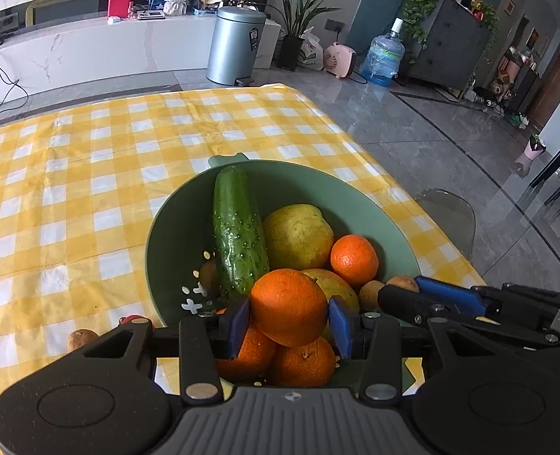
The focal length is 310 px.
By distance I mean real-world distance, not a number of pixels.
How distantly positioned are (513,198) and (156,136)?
6.826 feet

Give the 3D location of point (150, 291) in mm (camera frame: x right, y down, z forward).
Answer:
(-73, 36, 158)

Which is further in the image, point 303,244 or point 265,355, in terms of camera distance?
point 303,244

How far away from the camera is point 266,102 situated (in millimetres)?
515

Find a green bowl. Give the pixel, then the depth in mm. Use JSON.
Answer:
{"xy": [389, 235], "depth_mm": 250}

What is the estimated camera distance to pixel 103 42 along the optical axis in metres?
1.13

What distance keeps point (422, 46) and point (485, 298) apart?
8.904ft

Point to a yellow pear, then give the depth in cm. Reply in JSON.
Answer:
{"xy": [297, 237], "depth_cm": 24.2}

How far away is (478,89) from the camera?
319.3cm

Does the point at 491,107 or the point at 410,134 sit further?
the point at 491,107

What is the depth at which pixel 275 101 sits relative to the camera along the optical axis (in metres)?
0.52

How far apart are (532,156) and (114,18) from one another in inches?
150.42

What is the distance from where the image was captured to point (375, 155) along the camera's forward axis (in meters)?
1.34

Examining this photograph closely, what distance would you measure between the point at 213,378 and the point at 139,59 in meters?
1.72

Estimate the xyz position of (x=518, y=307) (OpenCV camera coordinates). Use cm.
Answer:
(13.8, 4.6, 13.3)

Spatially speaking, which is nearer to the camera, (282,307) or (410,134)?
(282,307)

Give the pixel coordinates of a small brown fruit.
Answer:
(82, 339)

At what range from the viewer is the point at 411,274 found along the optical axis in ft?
0.72

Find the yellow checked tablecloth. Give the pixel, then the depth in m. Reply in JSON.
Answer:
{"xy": [86, 185], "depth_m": 0.296}

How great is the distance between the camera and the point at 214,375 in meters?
0.07

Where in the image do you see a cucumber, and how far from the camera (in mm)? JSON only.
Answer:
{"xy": [237, 235], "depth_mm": 211}

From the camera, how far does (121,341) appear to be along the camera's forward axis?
8.2cm
